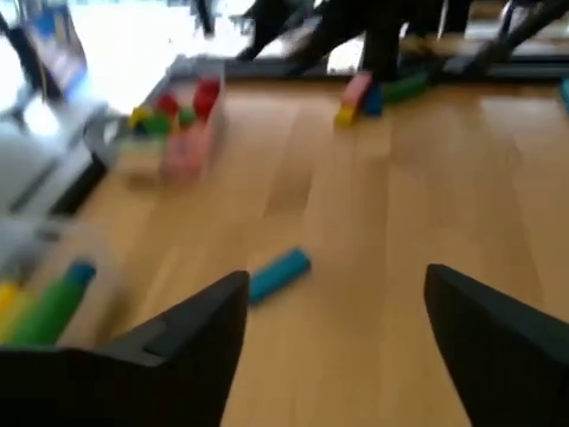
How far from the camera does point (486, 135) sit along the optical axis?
504 mm

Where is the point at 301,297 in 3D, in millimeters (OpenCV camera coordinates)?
(17, 81, 370)

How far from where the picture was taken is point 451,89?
589 mm

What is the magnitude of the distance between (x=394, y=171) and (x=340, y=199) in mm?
83

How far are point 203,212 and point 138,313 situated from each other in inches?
5.52

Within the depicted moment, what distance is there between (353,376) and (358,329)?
0.140 ft

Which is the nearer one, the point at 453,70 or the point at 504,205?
the point at 504,205

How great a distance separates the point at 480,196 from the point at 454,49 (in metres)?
0.358

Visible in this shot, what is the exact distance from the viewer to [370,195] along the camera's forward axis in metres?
0.454

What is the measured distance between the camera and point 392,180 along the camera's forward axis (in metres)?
0.466

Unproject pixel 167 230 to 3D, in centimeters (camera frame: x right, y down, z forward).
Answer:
(-13.7, 2.0, 45.0)

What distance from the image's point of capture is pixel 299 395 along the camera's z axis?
308 mm

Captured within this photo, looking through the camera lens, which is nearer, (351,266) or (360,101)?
(351,266)

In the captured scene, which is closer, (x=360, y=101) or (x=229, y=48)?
(x=360, y=101)

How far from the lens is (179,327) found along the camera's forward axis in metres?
0.066

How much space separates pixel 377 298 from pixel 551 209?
224 millimetres

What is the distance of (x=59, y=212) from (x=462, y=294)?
19.60 inches

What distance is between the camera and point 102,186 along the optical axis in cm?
51.8

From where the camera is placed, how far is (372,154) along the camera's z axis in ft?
1.652

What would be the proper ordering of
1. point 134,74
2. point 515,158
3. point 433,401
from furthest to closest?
1. point 134,74
2. point 515,158
3. point 433,401

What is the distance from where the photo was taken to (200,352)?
0.221 feet

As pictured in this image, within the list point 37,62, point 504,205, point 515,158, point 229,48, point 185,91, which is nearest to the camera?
point 504,205

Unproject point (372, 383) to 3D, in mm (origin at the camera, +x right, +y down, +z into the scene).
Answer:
(72, 138, 307)
